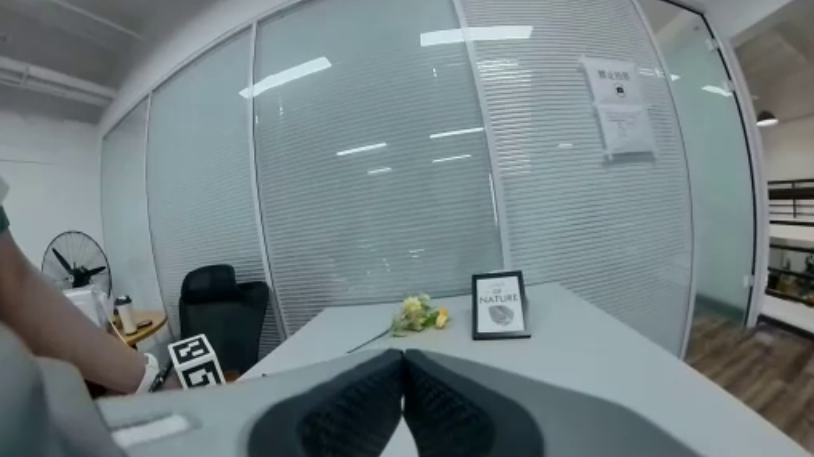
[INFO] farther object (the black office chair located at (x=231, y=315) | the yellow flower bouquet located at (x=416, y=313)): the black office chair
